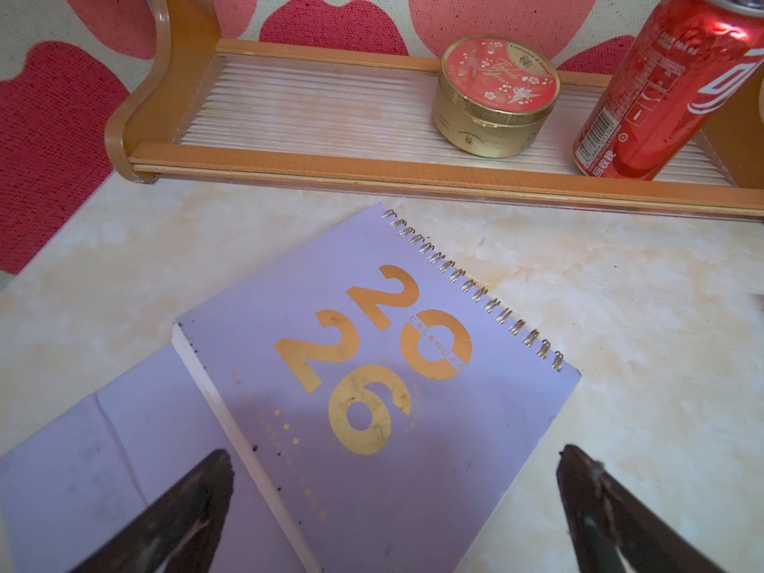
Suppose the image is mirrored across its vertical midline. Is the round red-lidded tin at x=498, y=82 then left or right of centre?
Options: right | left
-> left
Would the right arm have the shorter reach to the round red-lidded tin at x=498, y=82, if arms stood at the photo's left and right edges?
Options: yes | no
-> yes
